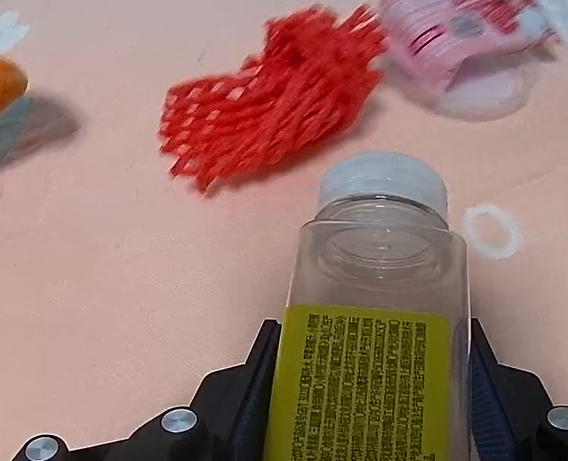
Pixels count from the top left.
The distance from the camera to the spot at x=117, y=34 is 29.3 centimeters.
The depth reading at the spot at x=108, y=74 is 26.7 centimeters.
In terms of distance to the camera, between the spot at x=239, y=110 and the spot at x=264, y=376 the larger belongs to the spot at x=239, y=110.
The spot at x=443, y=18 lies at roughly 22.3 centimeters from the camera.
